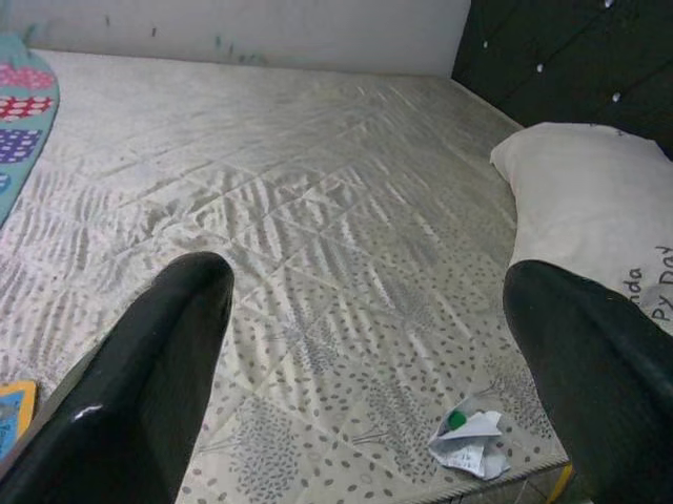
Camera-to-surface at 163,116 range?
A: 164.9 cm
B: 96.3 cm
B
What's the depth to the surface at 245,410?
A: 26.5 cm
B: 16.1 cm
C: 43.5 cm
C
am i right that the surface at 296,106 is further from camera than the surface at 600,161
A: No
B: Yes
B
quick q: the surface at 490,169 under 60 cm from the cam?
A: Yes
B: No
B
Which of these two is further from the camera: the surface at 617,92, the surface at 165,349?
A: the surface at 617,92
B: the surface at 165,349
A
